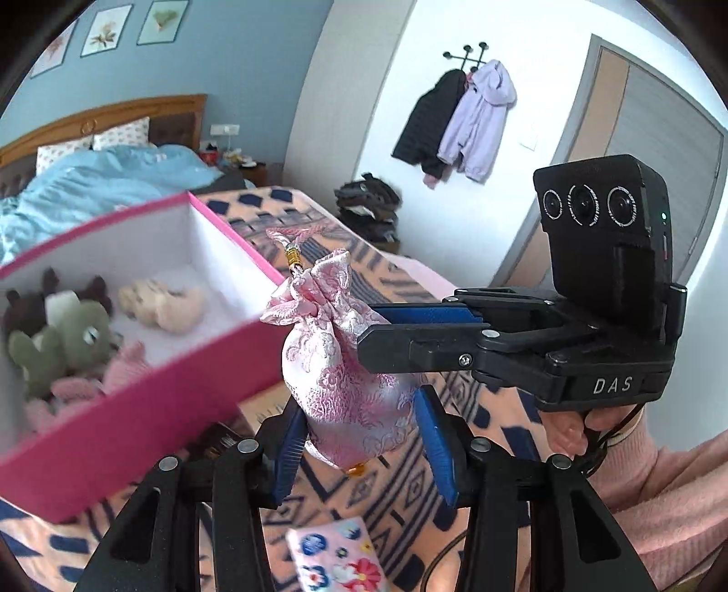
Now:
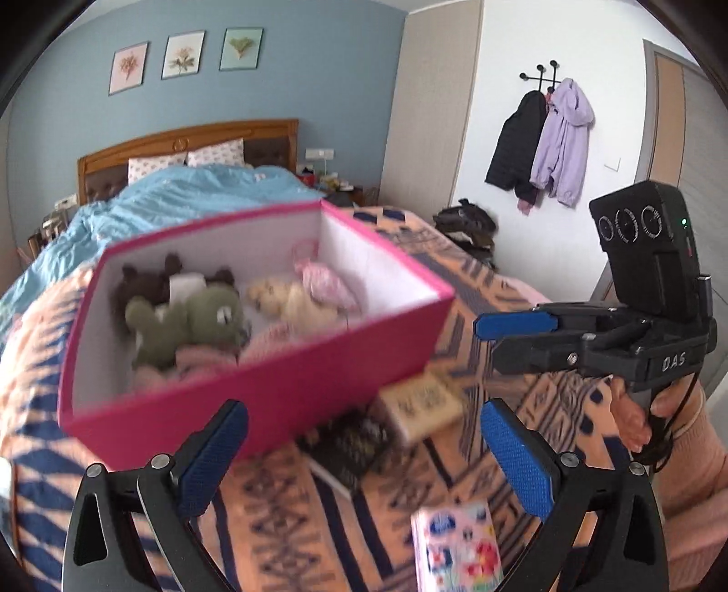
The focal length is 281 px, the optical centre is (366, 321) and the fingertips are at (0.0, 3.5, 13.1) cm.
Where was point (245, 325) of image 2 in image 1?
[117, 341]
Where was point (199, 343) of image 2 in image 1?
[71, 371]
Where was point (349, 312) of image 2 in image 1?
[212, 318]
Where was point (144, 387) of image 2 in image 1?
[34, 424]
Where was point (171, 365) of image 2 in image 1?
[53, 397]
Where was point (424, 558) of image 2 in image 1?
[303, 577]
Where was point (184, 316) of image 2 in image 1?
[57, 341]
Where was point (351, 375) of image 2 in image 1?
[209, 392]
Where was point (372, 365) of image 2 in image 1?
[230, 378]
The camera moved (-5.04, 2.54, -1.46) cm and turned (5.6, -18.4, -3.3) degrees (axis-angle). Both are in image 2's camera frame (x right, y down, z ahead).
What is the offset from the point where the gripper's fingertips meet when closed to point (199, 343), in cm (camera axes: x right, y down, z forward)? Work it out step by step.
Match in image 1: (71, 371)
Lens distortion: too large to triangulate
Depth ~ 23.4 cm
Right of the camera ~ -15.9 cm
Down from the camera ~ 2.1 cm
From the fingertips = (right, down, depth) - fingertips = (-15.9, 2.1, 23.4) - (0.0, 3.5, 13.1) = (-15.9, -1.4, 10.3) cm
Between the fingers? no
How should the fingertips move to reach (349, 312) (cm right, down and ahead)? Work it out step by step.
Match in image 1: (212, 318)
Lens distortion: too large to triangulate
Depth ~ 33.2 cm
Right of the camera = (x - centre x) * depth / focal length = (349 - 366) * 33.2 / 281 = -2.0 cm
Down from the camera = (y - centre y) * depth / focal length = (312 - 321) * 33.2 / 281 = -1.1 cm
From the fingertips = (right, down, depth) - fingertips = (-2.0, -1.1, 33.2) - (0.0, 3.5, 13.1) = (-2.0, -4.6, 20.1) cm
Between the fingers? no
